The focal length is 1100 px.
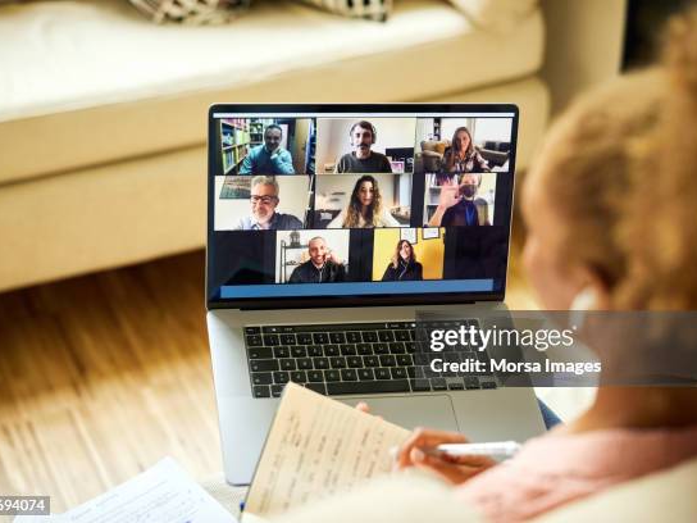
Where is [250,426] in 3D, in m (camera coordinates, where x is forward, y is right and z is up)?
(1.16, -0.10, -0.17)

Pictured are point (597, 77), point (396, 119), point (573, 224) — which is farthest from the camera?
point (597, 77)

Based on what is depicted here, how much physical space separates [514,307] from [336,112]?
104cm

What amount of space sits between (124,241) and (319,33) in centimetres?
54

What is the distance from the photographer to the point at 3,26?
209cm

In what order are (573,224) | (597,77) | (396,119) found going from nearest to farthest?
(573,224) < (396,119) < (597,77)

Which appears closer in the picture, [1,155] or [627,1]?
[1,155]

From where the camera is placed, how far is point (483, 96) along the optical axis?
2.25 m

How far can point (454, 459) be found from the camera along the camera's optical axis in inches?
40.7

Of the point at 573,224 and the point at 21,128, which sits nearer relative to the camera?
the point at 573,224

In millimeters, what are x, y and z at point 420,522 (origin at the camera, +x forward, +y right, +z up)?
(509, 34, -121)

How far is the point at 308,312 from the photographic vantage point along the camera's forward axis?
1294 mm

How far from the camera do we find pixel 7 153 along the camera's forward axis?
6.10 ft

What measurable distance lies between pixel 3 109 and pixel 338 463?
1085 millimetres

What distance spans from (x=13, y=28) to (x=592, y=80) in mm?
1205

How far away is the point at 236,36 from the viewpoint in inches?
81.9

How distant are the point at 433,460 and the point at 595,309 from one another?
32cm

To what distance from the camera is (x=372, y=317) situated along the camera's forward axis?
129cm

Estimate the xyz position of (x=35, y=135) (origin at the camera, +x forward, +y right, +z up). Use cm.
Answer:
(187, -53, 22)

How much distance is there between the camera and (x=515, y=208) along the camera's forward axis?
255 centimetres

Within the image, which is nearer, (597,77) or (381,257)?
(381,257)

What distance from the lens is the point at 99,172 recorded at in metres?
1.96

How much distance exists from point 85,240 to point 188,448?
44 cm
